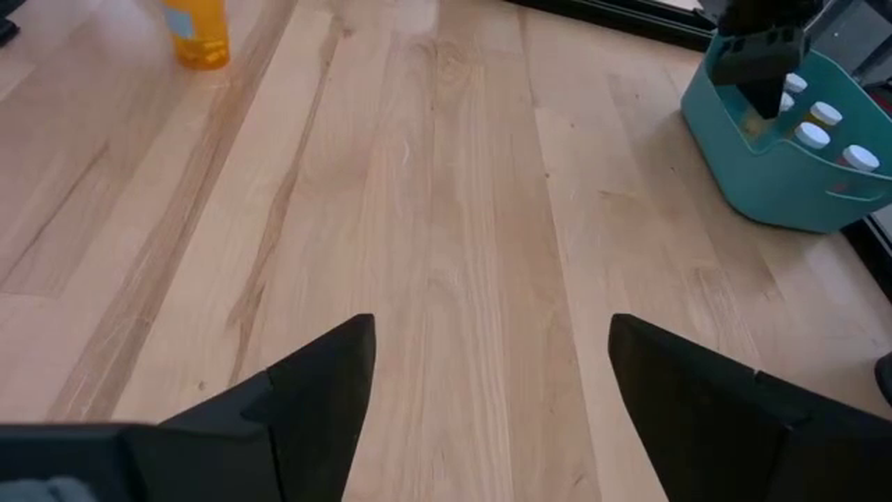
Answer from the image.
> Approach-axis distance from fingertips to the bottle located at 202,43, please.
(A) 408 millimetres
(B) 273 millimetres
(B) 273 millimetres
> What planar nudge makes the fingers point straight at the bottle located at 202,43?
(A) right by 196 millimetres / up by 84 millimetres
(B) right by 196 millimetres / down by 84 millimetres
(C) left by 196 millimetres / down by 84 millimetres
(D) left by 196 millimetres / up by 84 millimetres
(D) left by 196 millimetres / up by 84 millimetres
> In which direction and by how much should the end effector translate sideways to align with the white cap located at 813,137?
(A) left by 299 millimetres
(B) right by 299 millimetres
(B) right by 299 millimetres
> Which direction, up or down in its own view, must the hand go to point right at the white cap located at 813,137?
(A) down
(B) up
(B) up
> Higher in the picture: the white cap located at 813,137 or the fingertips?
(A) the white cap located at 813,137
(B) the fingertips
(A) the white cap located at 813,137
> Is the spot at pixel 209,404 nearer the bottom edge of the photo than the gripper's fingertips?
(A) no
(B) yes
(B) yes
